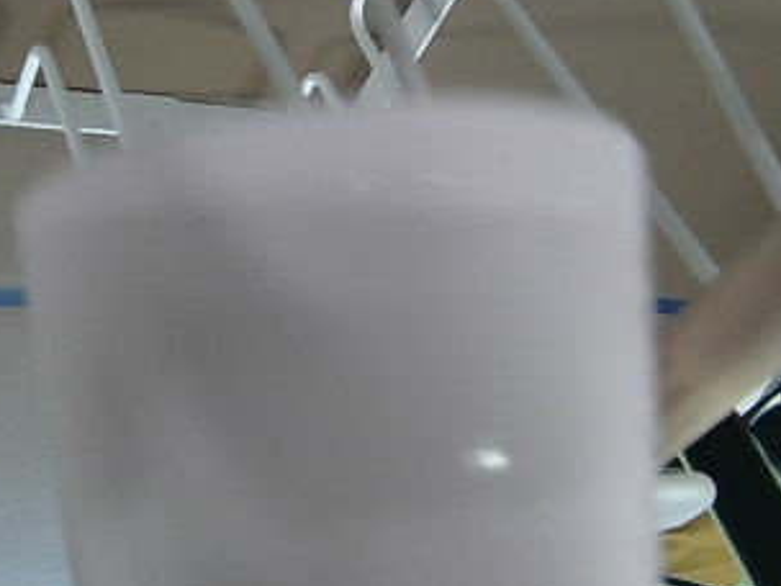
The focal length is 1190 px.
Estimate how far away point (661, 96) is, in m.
0.396
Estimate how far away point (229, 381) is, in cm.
9.1
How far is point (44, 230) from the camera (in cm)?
11.0
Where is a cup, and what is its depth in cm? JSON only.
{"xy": [348, 345], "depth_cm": 8.9}
